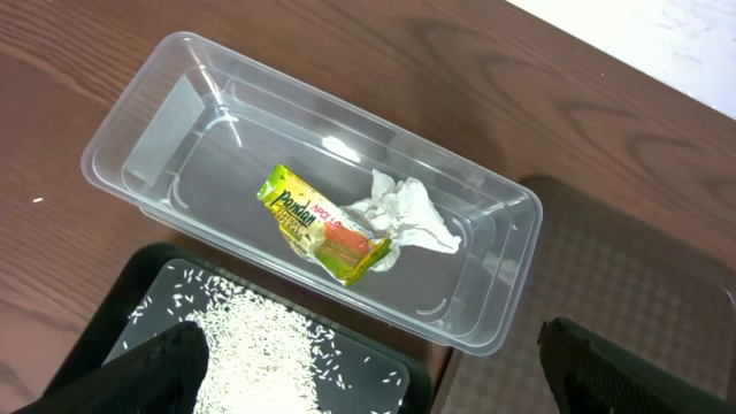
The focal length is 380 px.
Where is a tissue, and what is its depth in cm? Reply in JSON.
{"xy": [397, 212], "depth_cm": 33.9}
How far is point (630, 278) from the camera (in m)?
0.40
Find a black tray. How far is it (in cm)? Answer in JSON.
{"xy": [110, 329], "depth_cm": 30.8}
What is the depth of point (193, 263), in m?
0.34
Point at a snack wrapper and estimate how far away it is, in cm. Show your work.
Position in the image: (328, 239)
Endpoints: (299, 254), (334, 205)
Apparent span = sqrt((334 - 299)**2 + (254 - 205)**2) = 60 px
Actual span ~ 5.4 cm
Depth = focal length * actual span / apparent span = 380 * 5.4 / 60 = 34.2 cm
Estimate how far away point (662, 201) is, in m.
0.43
